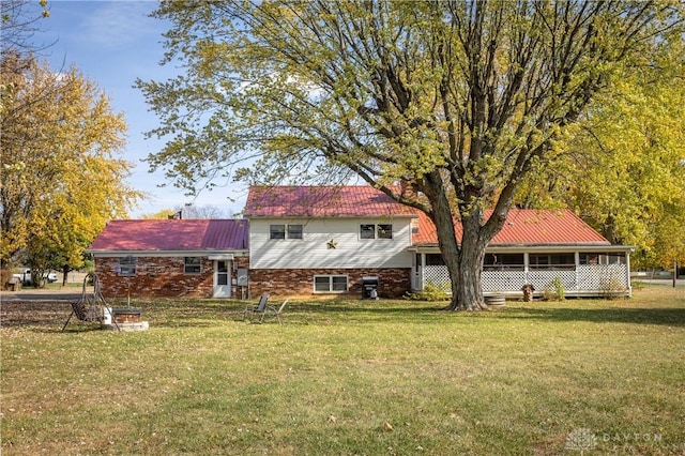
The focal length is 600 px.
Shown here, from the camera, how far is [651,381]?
27.0 feet

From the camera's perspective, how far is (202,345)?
12.4m

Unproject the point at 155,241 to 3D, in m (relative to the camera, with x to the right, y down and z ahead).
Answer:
(-10.05, 0.72, 32.41)

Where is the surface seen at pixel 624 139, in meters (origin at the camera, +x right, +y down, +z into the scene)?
(7.39, -2.32, 15.80)

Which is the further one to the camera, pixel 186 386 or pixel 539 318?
pixel 539 318

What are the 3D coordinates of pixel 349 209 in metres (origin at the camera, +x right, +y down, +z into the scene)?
(0.37, -0.99, 31.88)

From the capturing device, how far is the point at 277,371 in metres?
9.30

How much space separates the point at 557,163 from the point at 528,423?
11.9 m

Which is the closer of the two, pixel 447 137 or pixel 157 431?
pixel 157 431

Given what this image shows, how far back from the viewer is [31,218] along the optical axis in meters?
36.9

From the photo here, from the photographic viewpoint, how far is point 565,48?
1798cm

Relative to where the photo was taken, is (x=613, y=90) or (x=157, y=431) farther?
(x=613, y=90)

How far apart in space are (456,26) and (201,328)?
451 inches

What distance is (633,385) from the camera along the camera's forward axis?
7980mm

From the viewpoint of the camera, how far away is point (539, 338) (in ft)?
43.1

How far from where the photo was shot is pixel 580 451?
547 centimetres

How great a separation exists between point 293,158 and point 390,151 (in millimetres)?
3059

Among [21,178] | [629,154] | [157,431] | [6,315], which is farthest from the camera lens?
[21,178]

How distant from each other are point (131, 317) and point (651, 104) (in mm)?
14771

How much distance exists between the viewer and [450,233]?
2070 centimetres

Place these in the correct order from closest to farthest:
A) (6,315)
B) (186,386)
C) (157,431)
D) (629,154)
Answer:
1. (157,431)
2. (186,386)
3. (629,154)
4. (6,315)

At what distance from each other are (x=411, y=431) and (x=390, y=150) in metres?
13.8

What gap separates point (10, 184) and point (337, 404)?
101 ft
